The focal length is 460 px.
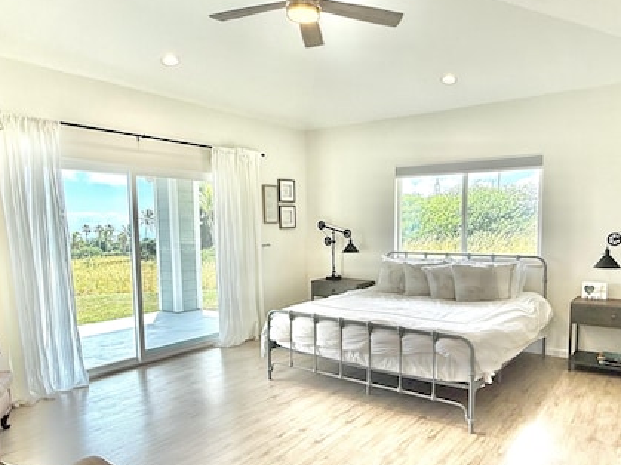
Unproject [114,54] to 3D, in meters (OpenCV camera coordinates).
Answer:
(-1.51, -1.40, 4.00)

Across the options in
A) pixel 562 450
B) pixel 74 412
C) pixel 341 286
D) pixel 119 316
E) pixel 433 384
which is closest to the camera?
pixel 562 450

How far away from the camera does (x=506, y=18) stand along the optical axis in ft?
10.8

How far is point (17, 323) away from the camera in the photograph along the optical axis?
385cm

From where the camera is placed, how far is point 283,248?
20.2 feet

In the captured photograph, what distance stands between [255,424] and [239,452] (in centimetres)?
38

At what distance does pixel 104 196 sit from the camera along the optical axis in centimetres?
459

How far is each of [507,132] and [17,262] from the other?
14.9ft

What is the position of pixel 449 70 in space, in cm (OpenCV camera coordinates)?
(129, -148, 417)

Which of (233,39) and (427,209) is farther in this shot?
(427,209)

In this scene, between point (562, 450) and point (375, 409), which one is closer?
point (562, 450)

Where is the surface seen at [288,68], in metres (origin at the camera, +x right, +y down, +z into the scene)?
(-0.18, -1.51, 4.46)

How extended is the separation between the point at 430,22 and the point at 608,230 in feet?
8.31

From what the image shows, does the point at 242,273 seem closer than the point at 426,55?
No

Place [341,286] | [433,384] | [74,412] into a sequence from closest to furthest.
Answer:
[433,384]
[74,412]
[341,286]

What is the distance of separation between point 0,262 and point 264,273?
2716 mm

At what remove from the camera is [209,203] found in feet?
17.8

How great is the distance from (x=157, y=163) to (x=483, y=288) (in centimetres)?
346

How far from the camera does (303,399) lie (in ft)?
11.9

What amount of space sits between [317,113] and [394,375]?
3373 millimetres

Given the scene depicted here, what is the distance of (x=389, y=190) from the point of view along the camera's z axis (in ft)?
18.5

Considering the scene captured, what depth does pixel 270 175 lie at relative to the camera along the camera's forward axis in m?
5.95

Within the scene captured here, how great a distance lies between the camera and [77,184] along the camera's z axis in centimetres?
441
